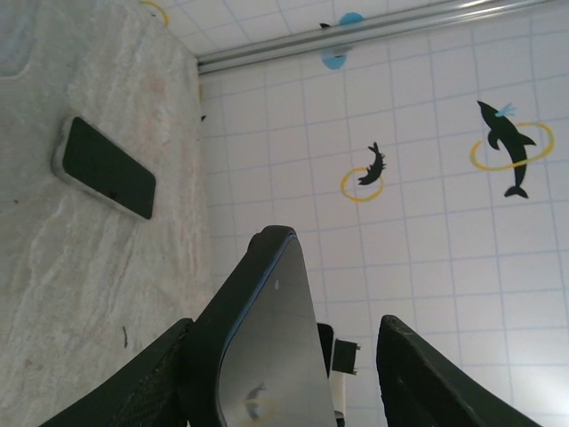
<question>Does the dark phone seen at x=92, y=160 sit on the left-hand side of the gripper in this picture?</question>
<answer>yes</answer>
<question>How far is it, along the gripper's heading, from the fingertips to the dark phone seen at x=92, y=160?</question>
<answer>289 mm.</answer>
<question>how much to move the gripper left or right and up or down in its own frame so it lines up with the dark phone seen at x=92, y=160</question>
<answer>210 mm left, 47 mm down.</answer>
